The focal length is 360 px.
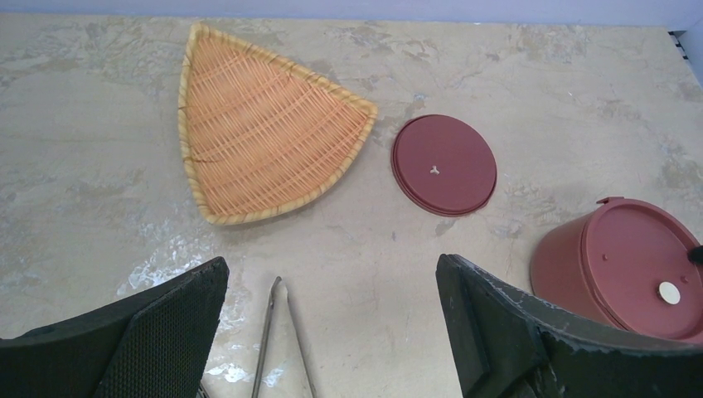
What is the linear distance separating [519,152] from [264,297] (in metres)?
0.388

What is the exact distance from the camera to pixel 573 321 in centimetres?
8.3

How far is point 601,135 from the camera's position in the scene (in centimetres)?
54.5

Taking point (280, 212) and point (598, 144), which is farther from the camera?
point (598, 144)

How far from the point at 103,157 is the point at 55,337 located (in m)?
0.392

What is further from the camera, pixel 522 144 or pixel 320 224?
pixel 522 144

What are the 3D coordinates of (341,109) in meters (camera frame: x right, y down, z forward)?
(-0.018, -0.112, 0.438)

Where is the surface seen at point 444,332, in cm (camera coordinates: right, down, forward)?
(9.7, 14.5, 39.2)

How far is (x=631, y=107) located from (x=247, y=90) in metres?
0.602

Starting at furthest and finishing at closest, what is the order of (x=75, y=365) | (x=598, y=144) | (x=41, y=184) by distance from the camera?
(x=598, y=144) → (x=41, y=184) → (x=75, y=365)

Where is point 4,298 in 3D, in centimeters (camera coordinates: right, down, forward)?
(-32.1, 8.9, 32.3)

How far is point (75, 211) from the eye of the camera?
14.19 inches

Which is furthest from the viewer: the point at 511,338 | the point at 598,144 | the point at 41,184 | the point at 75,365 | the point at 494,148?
the point at 598,144

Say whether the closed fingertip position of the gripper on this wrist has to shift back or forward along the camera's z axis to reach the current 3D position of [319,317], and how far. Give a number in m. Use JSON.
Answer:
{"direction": "forward", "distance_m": 0.223}

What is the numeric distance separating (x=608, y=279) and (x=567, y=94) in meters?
0.338

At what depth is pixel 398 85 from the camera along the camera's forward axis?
0.500 metres

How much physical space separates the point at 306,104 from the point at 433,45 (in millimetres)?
237

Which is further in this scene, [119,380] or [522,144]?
[522,144]

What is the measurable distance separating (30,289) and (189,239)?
14.2 centimetres

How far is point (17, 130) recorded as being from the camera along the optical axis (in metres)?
0.377

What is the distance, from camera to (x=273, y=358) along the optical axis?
35.0 centimetres

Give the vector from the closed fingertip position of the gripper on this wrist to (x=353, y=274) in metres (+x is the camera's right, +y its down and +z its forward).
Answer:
(0.004, 0.057, 0.246)

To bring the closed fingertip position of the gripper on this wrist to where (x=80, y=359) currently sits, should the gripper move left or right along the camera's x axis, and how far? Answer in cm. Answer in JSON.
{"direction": "left", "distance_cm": 4.1}

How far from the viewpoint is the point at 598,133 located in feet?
1.789

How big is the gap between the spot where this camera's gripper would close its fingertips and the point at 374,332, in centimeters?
25.8

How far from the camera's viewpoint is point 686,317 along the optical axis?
1.136 ft

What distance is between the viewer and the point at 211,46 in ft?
1.328
